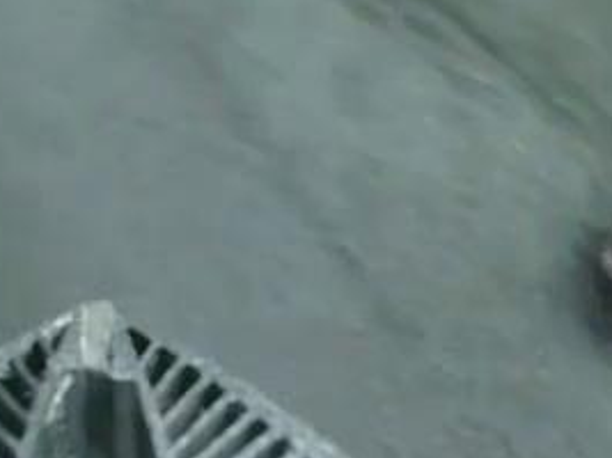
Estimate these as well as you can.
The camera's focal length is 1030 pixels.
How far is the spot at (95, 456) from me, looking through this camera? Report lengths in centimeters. 11.9 cm
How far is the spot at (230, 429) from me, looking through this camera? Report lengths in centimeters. 10.4 cm
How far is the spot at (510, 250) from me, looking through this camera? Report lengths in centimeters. 17.9 cm
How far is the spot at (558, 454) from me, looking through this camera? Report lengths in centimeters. 17.0 cm
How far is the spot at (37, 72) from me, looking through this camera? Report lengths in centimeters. 16.8 cm
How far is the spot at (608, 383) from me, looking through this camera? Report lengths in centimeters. 17.6 cm
